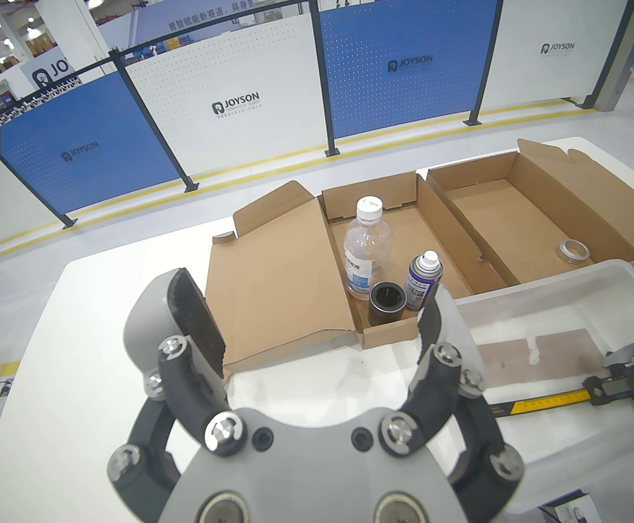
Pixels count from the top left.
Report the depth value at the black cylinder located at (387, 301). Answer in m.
0.344 m
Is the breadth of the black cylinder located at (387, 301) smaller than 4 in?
Yes
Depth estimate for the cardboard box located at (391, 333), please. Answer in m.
0.327 m
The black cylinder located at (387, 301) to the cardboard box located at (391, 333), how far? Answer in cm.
4.5 cm
